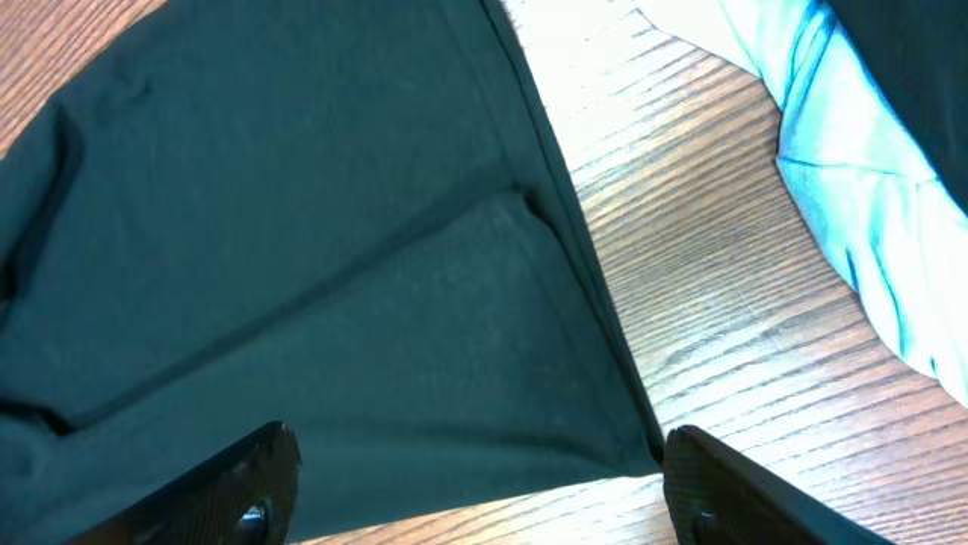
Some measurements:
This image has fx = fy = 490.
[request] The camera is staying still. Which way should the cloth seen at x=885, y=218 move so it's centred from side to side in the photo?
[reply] left
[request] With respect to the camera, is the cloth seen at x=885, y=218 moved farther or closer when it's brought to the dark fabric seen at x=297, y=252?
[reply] farther
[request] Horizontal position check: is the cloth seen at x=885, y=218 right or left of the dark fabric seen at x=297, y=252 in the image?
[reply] right
